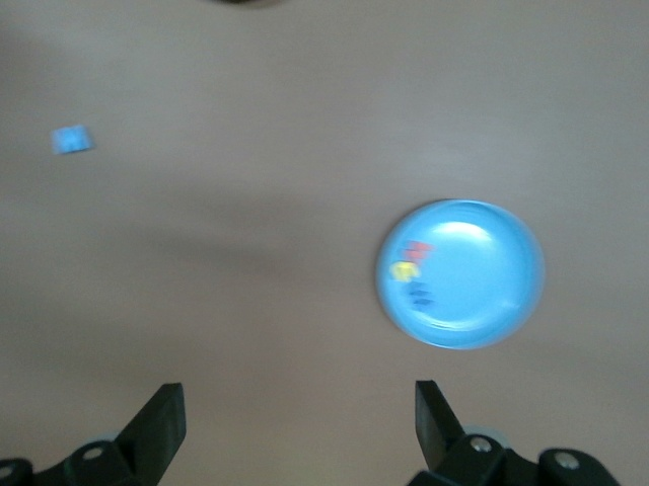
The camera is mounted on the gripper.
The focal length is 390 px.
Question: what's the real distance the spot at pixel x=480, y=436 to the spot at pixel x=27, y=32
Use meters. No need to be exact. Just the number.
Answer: 0.66

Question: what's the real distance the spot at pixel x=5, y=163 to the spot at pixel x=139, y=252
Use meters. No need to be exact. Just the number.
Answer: 0.22

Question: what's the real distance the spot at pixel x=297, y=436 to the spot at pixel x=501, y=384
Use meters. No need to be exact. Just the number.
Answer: 0.30

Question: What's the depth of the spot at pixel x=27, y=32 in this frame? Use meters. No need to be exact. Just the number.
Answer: 0.50

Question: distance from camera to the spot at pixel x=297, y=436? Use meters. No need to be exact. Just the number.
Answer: 0.58

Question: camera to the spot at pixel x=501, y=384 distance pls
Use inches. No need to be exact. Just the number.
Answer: 22

